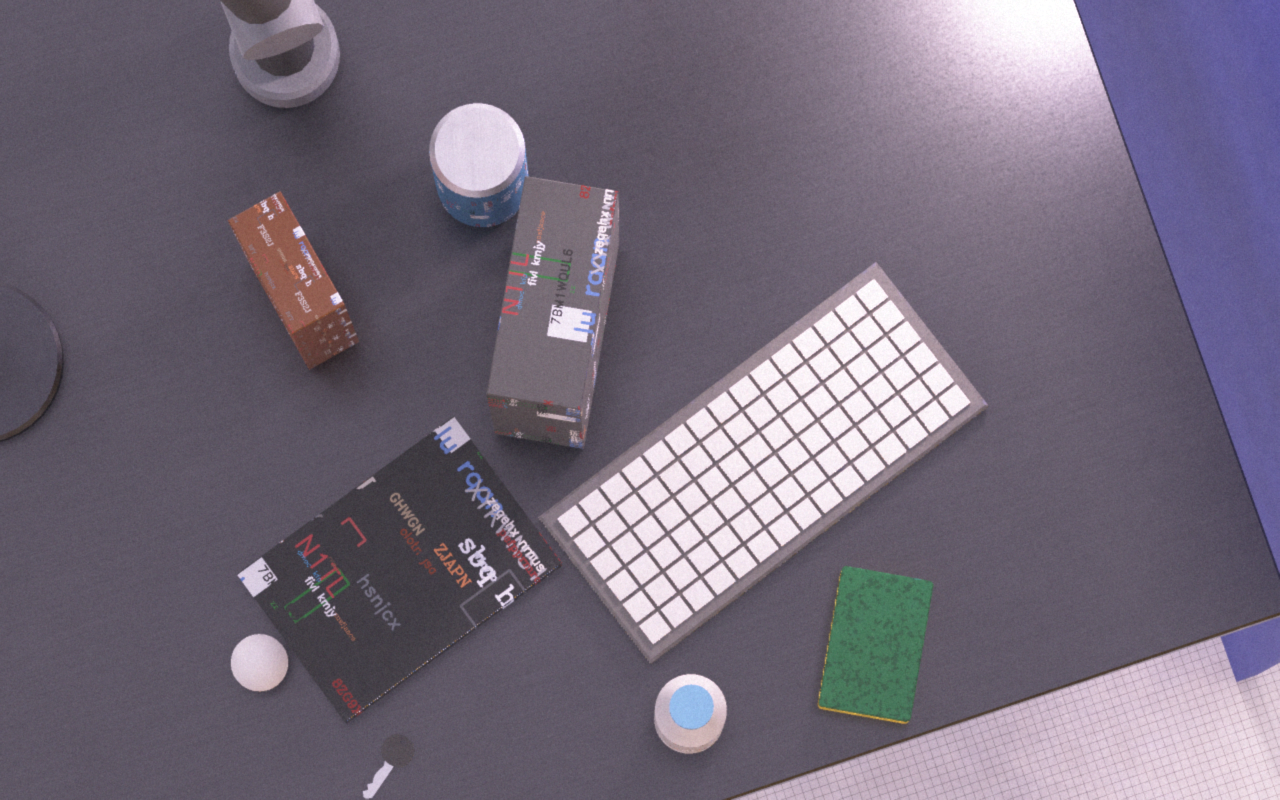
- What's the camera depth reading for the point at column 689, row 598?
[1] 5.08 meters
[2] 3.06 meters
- [2]
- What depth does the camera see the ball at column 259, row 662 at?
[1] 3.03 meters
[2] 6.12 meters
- [1]
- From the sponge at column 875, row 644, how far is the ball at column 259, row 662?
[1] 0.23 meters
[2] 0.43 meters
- [2]
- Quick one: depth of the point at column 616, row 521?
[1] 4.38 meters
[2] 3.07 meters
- [2]
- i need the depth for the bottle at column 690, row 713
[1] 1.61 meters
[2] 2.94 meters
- [2]
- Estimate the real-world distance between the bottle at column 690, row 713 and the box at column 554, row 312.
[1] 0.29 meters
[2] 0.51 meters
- [1]
